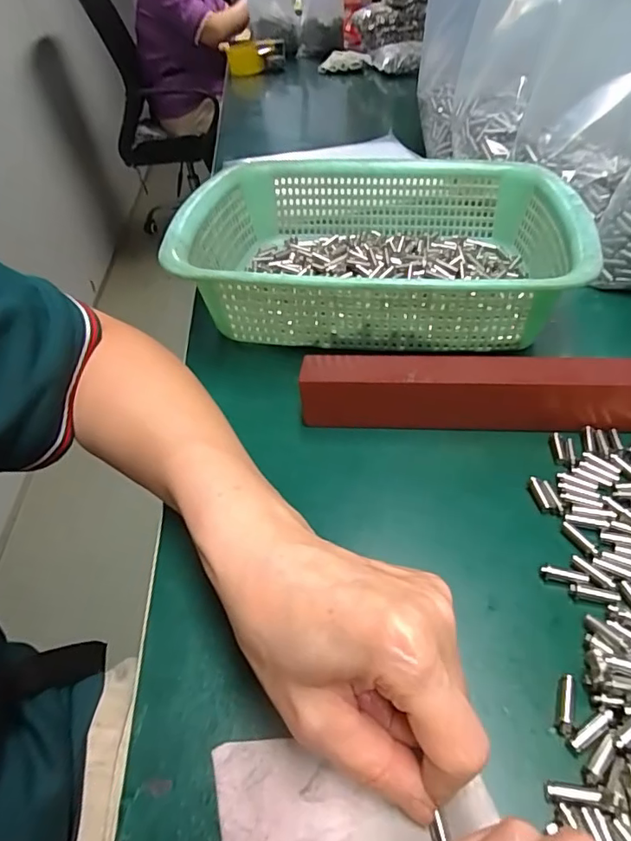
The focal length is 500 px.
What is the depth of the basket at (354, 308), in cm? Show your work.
Opposite edges: (159, 253), (603, 256)
Actual size ≈ 35.3 cm
Size in pixels = √((603 - 159)² + (256 - 253)²) = 444 px
Depth = focal length × actual size / size in pixels = 500 × 35.3 / 444 = 39.8 cm
